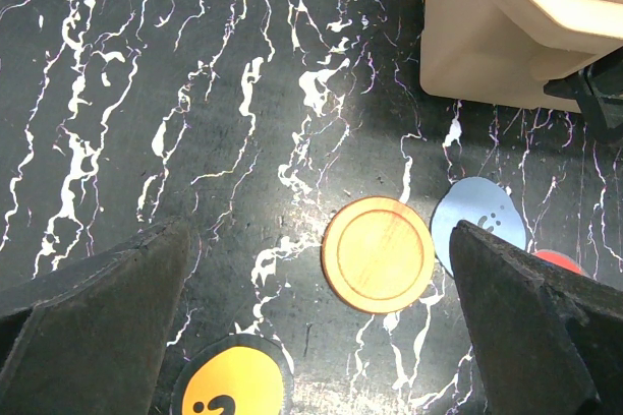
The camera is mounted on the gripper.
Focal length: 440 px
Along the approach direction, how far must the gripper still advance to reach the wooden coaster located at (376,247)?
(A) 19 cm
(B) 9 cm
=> B
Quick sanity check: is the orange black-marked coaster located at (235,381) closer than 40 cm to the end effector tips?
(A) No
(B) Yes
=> B
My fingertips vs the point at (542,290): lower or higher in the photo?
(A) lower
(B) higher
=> B
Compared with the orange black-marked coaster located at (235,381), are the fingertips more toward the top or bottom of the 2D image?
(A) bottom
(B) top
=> B
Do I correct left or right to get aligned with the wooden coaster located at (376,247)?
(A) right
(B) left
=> A
